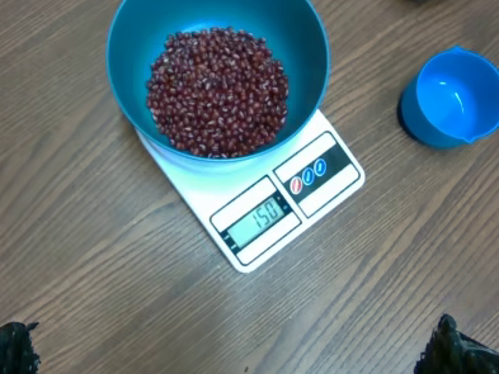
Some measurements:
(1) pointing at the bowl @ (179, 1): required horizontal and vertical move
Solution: Left: 4.8 centimeters, up: 7.1 centimeters.
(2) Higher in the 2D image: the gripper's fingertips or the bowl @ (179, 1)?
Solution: The bowl @ (179, 1).
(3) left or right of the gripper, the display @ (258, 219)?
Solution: Right.
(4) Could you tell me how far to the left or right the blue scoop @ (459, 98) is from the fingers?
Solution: Right: 22.5 centimeters.
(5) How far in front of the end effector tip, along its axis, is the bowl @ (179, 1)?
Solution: 31.5 centimeters.
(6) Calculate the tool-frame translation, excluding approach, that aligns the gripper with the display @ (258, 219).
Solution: Right: 2.0 centimeters, down: 10.8 centimeters.
